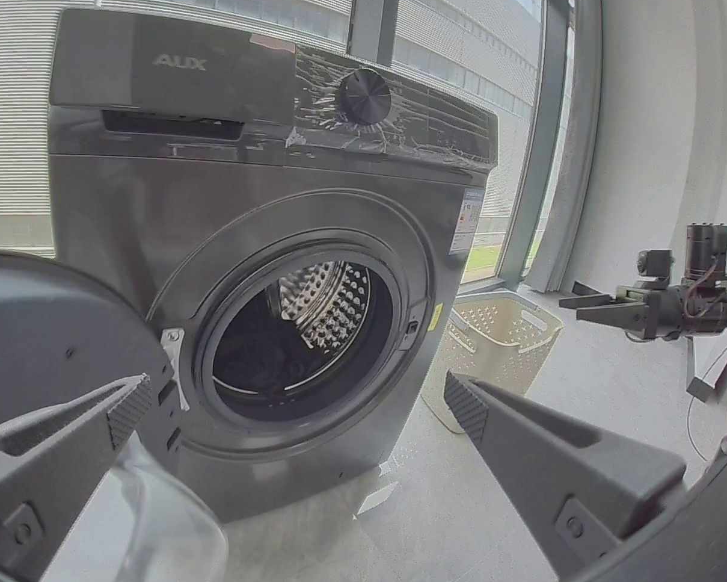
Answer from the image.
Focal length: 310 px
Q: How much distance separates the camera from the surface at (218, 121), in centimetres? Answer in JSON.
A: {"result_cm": 21.4}
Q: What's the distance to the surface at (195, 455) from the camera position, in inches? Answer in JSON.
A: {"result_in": 16.0}
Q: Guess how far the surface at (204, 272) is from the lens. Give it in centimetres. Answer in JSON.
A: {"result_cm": 28.5}
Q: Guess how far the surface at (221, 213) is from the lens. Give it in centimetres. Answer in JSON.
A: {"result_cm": 26.2}
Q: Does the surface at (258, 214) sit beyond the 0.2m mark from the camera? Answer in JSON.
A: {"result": true}
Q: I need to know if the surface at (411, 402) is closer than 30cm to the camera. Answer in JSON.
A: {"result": false}
